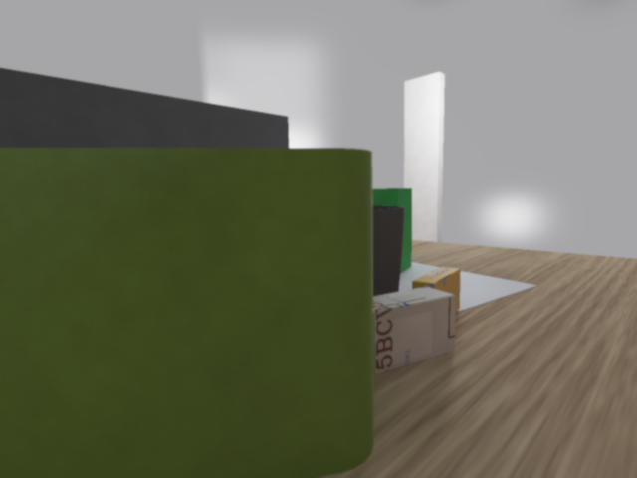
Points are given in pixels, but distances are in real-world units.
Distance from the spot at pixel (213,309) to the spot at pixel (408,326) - 136 millimetres
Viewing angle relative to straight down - 83 degrees
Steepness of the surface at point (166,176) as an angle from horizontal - 90 degrees
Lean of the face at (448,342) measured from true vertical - 0 degrees
